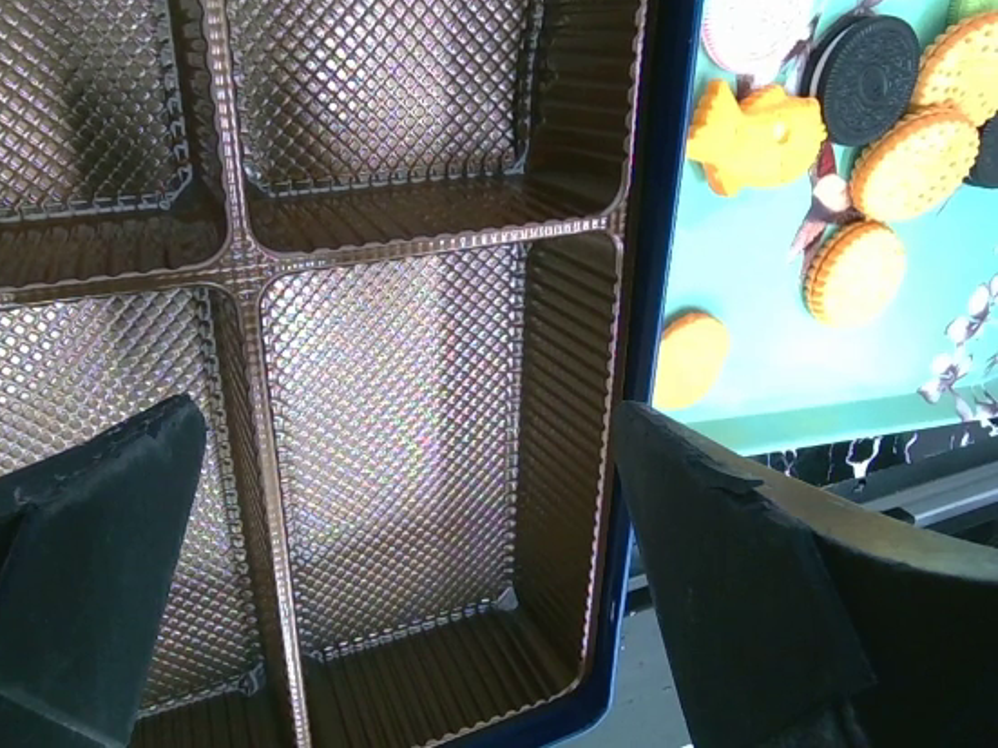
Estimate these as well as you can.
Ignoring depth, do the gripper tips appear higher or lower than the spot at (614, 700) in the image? higher
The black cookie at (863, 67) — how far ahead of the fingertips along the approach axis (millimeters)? around 152 millimetres
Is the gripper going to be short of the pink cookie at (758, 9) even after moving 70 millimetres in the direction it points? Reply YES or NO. YES
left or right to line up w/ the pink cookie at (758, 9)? right
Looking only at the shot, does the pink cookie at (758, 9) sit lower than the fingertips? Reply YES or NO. NO
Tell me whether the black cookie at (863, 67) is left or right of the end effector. right
